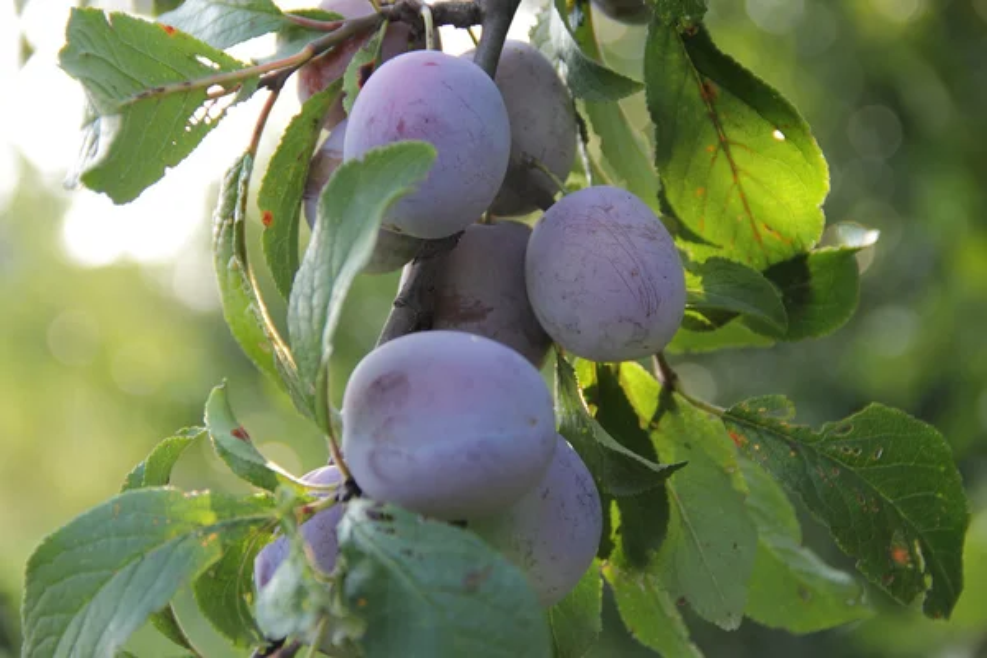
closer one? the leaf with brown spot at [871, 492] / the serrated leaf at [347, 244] The serrated leaf
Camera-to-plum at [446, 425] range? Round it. 28 centimeters
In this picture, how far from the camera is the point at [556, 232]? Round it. 34 centimeters
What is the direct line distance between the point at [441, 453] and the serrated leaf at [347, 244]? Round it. 4 centimeters
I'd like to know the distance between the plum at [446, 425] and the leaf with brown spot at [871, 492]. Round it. 14 centimeters
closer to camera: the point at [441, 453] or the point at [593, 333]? The point at [441, 453]
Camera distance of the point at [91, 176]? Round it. 33 centimeters
